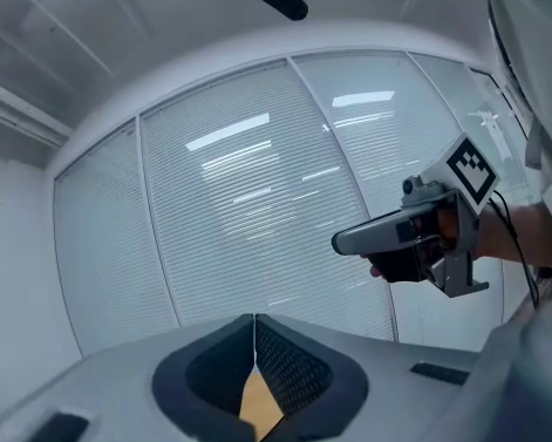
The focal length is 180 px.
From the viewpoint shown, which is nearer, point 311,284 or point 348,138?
point 311,284

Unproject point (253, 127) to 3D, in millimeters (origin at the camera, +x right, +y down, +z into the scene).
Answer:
(-113, -517, 906)

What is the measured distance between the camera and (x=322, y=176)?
87.3 cm

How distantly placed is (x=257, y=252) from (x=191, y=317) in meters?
0.487

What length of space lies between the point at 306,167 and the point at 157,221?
2.751ft

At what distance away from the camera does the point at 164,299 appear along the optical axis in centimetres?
77.3

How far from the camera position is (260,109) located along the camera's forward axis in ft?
3.028

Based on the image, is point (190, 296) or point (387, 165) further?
point (387, 165)

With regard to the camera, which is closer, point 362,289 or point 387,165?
point 362,289

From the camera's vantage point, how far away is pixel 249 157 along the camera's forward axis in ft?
2.894

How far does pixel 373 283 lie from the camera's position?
81.1 centimetres

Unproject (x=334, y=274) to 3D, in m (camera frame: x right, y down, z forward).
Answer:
(0.283, 0.254, 0.814)

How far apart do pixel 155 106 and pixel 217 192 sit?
2.657 ft

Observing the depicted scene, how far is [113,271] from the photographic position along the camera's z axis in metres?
0.786

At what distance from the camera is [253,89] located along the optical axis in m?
0.945

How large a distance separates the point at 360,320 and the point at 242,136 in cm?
113.7

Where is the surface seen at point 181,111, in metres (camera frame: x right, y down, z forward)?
(-0.581, -0.703, 0.926)

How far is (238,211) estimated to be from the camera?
0.845 meters

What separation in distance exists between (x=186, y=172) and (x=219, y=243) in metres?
0.430

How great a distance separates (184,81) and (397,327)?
6.494ft

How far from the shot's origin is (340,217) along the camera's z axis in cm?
84.9
